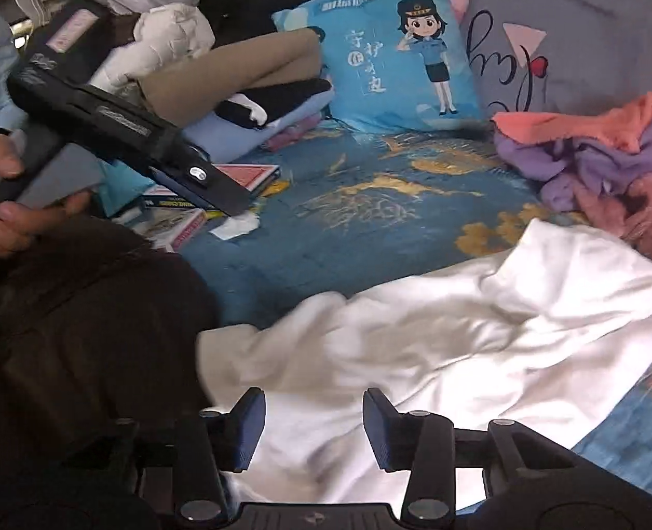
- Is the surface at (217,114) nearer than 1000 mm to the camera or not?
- Yes.
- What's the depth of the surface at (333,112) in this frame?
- 764 mm.
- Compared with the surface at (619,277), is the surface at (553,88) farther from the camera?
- Yes.
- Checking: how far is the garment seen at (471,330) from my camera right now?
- 220 mm.
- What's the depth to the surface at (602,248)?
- 273 mm.
